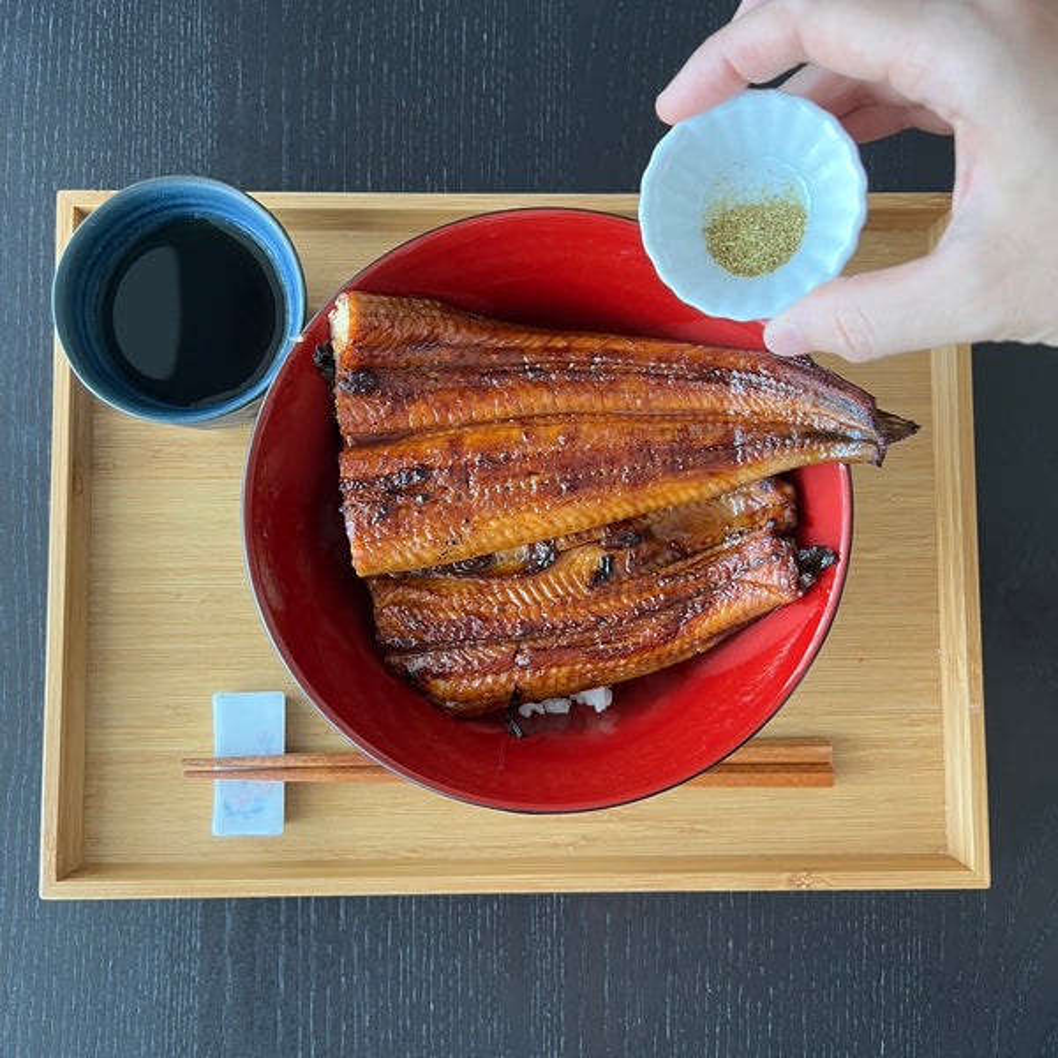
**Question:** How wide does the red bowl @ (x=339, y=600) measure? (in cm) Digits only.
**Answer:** 18.7

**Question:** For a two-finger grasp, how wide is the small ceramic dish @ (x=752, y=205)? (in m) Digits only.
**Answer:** 0.065

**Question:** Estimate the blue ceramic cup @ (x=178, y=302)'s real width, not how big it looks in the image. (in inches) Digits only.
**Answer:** 3.3

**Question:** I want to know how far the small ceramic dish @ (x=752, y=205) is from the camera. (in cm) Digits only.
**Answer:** 44.3

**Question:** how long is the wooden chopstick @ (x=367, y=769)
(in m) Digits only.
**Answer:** 0.223

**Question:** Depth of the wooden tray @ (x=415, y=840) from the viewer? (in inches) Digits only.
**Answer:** 19.9

